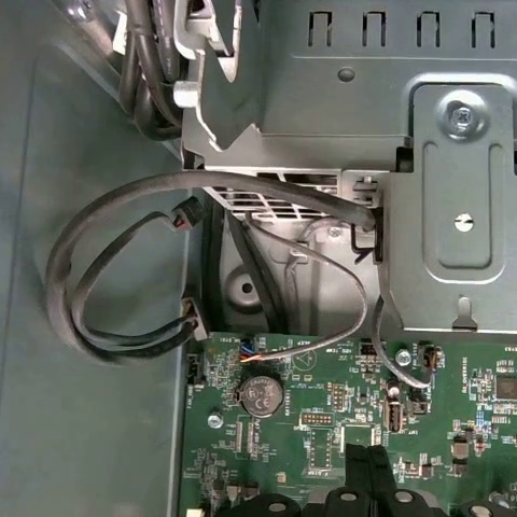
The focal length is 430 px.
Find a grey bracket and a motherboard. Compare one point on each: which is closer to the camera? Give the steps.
Grey bracket: pixel (460, 268), depth: about 13.5 cm
Motherboard: pixel (505, 430), depth: about 21.0 cm
Comparison: 13.5 < 21.0
Answer: grey bracket
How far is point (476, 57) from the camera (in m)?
0.143
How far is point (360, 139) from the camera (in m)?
0.141
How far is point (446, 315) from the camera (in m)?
0.134
